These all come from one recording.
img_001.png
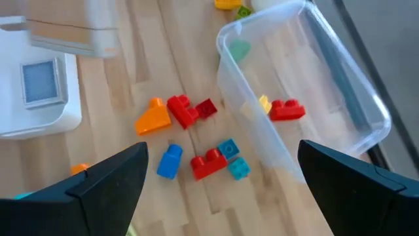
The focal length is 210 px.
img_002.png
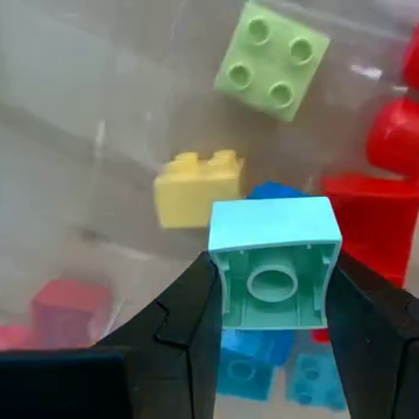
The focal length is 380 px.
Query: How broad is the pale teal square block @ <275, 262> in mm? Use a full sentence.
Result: A gripper closing on the pale teal square block @ <275, 262> needs an opening of about 30 mm.
